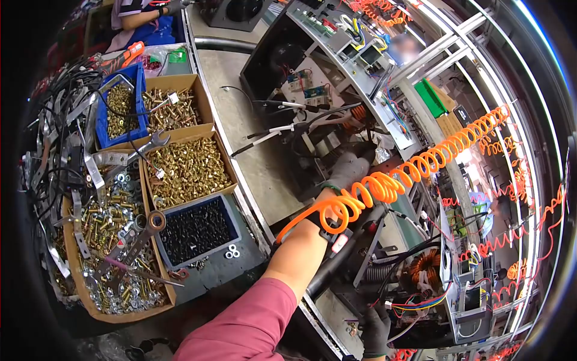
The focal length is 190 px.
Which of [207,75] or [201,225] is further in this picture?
[207,75]

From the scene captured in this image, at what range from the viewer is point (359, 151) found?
13.88 inches

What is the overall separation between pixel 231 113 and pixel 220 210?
0.311 m

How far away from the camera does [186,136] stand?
320 mm

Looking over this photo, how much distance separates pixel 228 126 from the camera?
0.468m

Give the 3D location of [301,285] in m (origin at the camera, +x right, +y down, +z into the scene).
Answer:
(0.005, 0.174, 0.270)

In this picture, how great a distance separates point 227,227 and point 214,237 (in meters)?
0.032

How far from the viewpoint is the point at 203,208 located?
293 millimetres

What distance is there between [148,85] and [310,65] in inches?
16.97

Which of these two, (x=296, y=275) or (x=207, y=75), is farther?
(x=207, y=75)

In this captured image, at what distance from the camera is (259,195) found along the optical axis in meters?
0.436

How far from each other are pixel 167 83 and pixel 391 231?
1.001m

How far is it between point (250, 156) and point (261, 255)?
0.250 metres

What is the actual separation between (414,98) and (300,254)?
0.754 m

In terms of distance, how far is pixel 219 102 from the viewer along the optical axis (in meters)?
0.471

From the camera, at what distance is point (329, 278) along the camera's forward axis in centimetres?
45.7

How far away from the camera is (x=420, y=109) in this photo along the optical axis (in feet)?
2.028

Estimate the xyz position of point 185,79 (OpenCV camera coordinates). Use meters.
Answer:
(-0.282, -0.250, 0.342)

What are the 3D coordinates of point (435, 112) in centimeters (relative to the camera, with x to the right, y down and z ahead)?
(58.0, -29.0, 59.1)

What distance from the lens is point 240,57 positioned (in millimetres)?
609
